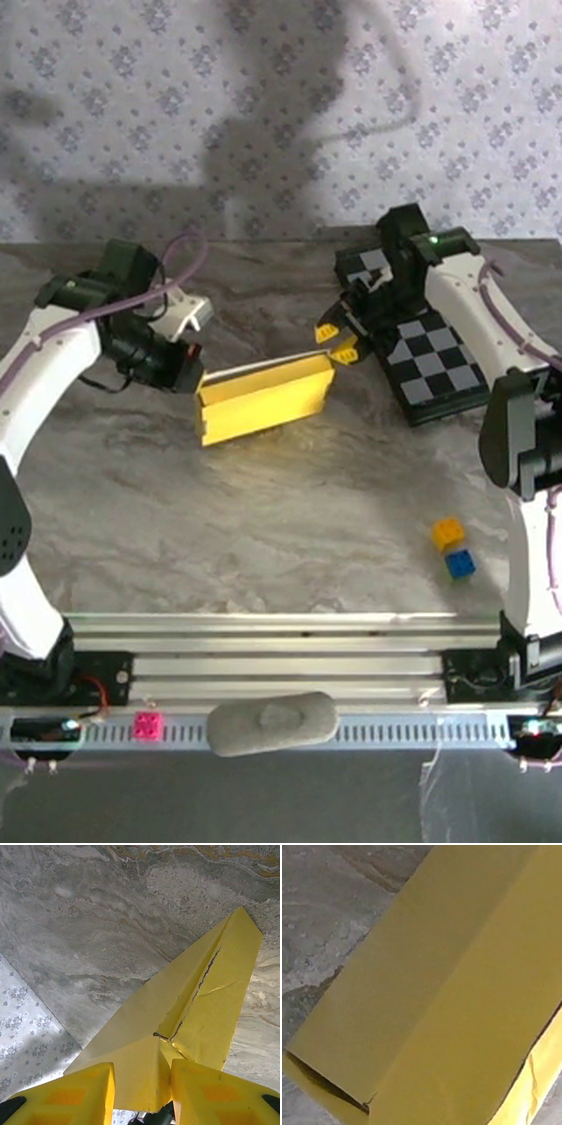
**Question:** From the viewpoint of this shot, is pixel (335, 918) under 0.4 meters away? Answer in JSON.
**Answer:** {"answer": true}

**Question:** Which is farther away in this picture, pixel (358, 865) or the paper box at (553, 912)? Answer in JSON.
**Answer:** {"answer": "pixel (358, 865)"}

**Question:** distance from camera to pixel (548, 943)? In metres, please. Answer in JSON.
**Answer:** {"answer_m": 0.106}

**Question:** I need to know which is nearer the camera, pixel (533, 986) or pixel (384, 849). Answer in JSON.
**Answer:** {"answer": "pixel (533, 986)"}

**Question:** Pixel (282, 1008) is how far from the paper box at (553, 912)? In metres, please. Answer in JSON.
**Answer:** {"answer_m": 0.165}

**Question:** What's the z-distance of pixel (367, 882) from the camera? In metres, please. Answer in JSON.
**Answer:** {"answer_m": 0.251}

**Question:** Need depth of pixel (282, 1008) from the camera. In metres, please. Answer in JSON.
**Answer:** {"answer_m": 0.240}

